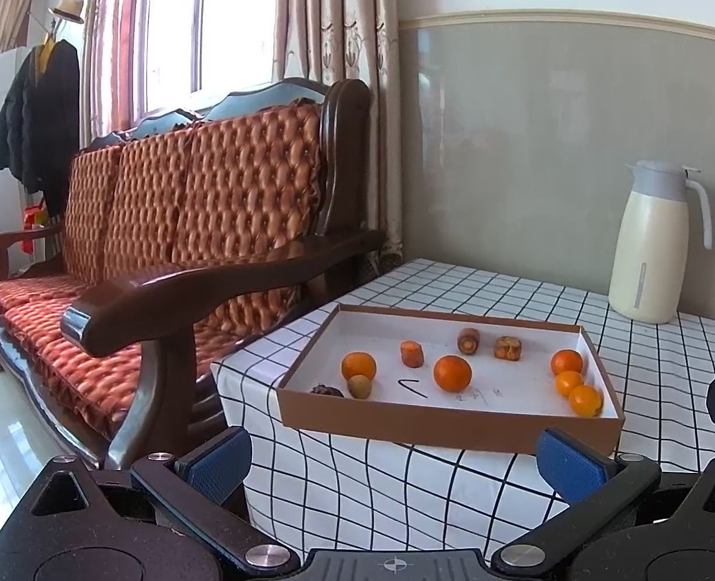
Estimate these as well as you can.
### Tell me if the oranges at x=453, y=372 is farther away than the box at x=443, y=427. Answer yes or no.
yes

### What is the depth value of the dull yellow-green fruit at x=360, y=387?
451 mm

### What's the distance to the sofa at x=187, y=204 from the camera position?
1110 mm

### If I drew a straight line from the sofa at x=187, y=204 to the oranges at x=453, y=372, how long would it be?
929 mm

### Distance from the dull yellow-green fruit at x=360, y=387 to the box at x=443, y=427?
110 mm

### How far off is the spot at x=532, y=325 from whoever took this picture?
529 mm

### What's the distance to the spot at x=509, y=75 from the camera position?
772 mm

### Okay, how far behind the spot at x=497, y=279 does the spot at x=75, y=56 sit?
837 mm

